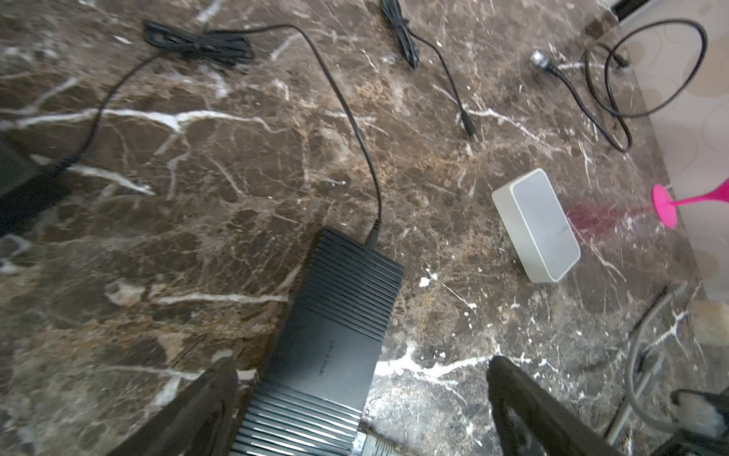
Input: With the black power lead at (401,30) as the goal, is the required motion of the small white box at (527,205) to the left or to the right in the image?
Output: Left
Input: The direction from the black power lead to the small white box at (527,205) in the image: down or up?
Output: Down
